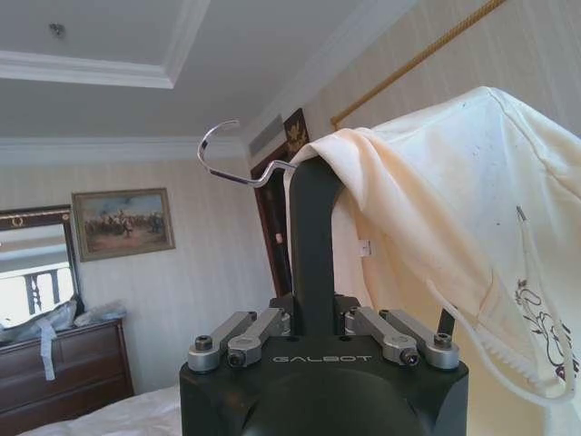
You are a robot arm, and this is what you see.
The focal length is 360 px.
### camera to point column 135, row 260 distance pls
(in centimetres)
329.8

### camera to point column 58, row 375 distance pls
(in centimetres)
245.0

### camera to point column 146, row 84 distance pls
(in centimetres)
265.2

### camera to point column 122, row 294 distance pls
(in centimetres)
318.3

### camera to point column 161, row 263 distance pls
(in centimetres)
340.3

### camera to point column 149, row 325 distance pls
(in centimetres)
323.9

